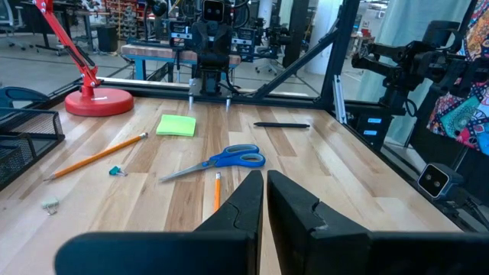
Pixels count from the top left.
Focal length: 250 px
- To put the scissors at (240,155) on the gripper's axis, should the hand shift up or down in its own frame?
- down
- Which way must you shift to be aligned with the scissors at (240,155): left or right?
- left
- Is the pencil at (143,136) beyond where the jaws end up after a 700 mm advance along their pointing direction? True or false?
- false
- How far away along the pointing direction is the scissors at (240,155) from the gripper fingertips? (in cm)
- 31.6 cm
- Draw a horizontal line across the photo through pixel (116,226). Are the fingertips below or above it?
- above
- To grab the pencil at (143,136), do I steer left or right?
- left
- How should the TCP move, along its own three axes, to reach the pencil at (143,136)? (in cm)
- 21.5 cm left; 10.4 cm down; 36.3 cm forward
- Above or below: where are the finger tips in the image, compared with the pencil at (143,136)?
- below
